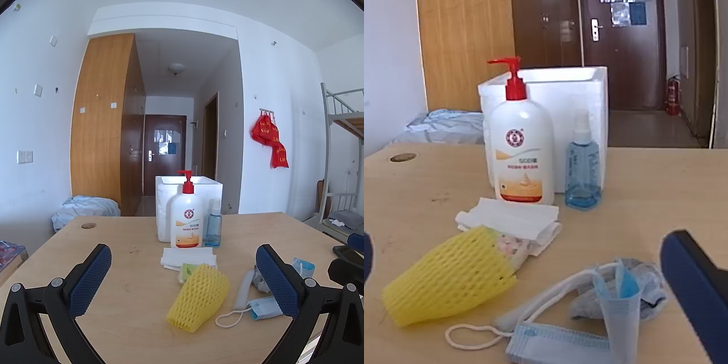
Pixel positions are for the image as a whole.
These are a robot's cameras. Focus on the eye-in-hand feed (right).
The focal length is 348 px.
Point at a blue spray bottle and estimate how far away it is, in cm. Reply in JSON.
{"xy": [582, 168], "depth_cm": 43.3}
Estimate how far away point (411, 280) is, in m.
0.268
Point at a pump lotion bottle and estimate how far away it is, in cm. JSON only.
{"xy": [520, 148], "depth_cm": 42.6}
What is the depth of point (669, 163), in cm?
56.4
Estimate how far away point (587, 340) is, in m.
0.223
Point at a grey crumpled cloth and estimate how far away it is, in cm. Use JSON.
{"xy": [651, 292], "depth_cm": 23.6}
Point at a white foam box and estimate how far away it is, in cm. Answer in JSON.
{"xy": [546, 120], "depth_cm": 42.3}
